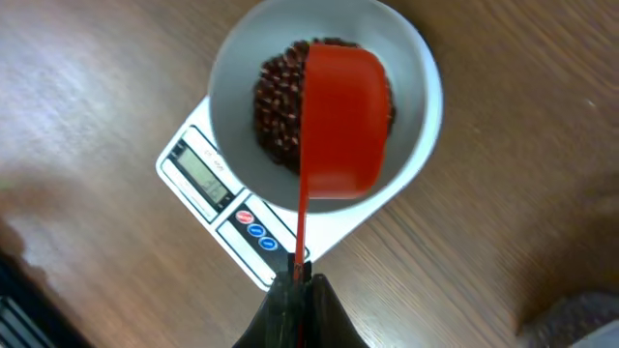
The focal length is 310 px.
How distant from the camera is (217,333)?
302 mm

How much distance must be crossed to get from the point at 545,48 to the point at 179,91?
284mm

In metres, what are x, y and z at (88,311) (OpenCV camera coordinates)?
(-0.235, 0.149, 0.334)

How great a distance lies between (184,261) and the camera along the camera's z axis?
11.77 inches

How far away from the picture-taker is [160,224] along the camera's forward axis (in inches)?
11.77

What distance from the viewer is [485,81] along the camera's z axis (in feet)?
0.738

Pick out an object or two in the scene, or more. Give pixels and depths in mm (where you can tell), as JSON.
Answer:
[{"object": "scoop", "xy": [338, 122]}, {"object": "scale", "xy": [253, 253], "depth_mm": 263}, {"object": "bowl", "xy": [227, 106], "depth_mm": 188}]

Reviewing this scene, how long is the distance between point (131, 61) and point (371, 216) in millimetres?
253

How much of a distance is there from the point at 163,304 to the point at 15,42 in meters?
0.296

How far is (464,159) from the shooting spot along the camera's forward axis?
235 millimetres

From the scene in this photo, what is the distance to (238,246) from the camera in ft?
0.874

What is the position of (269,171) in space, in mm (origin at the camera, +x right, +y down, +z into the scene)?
(-24, -1, 199)

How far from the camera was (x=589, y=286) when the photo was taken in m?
0.229

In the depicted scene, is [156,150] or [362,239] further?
[156,150]

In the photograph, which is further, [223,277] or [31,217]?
[31,217]

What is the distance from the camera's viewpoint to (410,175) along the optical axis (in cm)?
22.1

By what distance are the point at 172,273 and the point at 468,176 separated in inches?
10.95

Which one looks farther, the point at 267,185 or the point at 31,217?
the point at 31,217
